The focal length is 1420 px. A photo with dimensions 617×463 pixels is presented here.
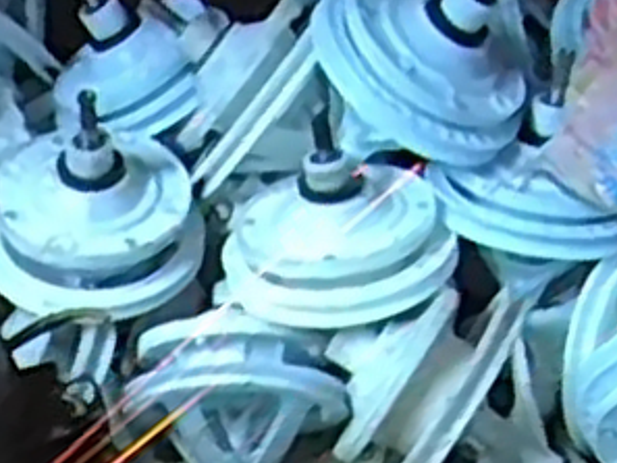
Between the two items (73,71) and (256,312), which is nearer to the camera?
(256,312)

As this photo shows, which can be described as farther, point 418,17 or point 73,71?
point 73,71

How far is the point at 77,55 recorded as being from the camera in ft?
3.449

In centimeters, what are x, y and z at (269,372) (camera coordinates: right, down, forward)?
(-2.4, 8.7, 87.7)

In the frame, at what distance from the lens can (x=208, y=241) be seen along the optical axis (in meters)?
0.948

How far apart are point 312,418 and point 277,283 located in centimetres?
11.6

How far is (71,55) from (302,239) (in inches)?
11.37

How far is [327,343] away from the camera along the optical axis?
87.6cm

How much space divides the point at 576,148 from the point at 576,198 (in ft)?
0.100

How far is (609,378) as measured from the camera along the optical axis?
82.5cm

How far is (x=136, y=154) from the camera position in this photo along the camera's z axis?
0.932 metres

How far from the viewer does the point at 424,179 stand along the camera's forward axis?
0.903 metres

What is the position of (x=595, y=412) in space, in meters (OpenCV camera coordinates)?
(0.168, 0.106, 0.826)

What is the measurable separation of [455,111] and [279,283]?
152 mm

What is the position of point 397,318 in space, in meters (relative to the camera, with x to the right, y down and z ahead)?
(0.055, 0.054, 0.874)

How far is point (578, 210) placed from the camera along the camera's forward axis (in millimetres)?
843

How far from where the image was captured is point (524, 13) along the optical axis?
39.72 inches

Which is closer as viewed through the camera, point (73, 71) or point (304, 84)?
point (304, 84)

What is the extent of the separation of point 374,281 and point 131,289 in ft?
0.541

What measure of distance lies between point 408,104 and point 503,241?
0.112 m

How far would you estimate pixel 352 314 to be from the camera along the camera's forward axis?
866mm
